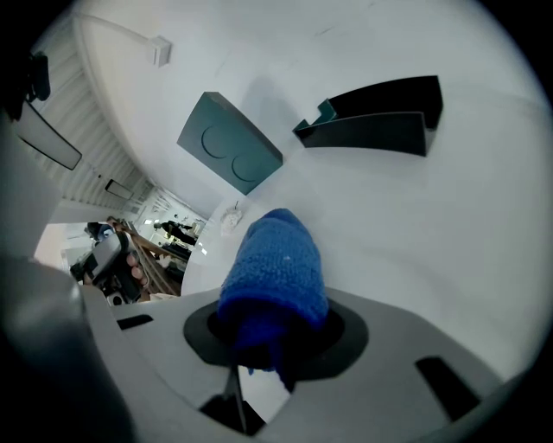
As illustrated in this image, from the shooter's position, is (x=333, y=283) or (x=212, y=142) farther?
(x=212, y=142)

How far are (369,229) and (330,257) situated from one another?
4.2 centimetres

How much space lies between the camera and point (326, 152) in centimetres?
20.3

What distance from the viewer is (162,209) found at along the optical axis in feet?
11.717

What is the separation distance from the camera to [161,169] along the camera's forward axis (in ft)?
3.996

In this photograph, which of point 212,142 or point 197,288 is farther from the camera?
point 197,288

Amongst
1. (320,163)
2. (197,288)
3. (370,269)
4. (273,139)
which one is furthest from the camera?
(273,139)

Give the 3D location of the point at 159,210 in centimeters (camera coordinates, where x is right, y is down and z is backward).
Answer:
(-401.8, -34.7, -352.2)

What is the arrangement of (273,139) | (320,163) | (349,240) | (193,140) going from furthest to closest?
(273,139) > (193,140) > (320,163) > (349,240)

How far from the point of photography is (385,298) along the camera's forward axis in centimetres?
6.5

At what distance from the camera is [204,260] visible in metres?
0.363

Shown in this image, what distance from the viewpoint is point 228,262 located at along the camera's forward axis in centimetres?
24.1

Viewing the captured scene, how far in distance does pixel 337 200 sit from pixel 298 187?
3.24 inches

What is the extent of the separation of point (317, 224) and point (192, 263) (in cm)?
53.2

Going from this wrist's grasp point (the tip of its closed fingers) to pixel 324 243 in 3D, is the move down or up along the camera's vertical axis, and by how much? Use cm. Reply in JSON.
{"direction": "up", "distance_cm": 3.1}

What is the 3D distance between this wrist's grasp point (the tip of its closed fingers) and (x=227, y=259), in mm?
175

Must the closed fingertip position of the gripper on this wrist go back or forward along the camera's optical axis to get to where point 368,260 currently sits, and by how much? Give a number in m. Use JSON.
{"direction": "back", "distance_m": 0.020}

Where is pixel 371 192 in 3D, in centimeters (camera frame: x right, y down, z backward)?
(9.4, -2.8, -11.1)

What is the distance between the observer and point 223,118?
0.724 feet

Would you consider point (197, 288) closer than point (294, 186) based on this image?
No

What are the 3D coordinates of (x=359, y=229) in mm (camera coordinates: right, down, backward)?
(73, 8, -104)

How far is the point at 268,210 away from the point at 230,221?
117 millimetres

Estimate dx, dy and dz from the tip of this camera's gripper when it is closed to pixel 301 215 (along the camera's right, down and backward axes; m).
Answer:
(0.038, -0.060, -0.061)

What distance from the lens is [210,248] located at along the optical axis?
37.4cm

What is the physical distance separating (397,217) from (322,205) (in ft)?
0.264

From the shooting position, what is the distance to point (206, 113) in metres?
0.209

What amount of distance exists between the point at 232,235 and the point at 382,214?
28.2 cm
